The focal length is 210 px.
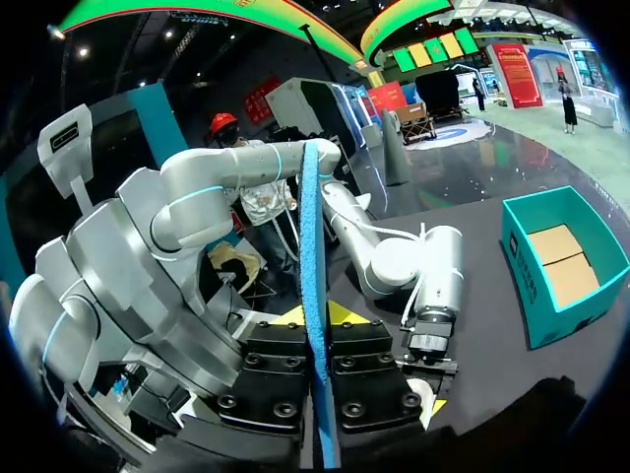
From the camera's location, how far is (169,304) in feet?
1.430

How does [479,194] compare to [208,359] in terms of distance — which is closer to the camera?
[208,359]

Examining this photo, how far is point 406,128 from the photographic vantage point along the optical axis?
16.913 ft

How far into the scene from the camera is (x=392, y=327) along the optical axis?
0.452 m

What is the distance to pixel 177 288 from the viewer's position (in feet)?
1.651

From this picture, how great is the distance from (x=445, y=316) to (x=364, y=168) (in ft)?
16.289

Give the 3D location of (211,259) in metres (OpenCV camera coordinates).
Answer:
(-1.192, 0.362, 2.063)

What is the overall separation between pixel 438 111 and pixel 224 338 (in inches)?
293.82

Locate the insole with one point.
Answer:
(313, 256)

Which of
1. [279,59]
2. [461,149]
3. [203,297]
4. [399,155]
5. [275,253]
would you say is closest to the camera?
[203,297]

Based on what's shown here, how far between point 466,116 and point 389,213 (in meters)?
5.579

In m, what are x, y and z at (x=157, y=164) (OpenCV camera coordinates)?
(-1.732, -0.669, 1.656)

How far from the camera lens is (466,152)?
324.1 centimetres

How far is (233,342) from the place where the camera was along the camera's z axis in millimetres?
754

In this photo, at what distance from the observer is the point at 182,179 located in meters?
0.308

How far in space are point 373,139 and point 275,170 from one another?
6.595 metres

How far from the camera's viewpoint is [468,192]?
2210 mm

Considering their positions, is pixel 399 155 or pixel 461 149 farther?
pixel 461 149
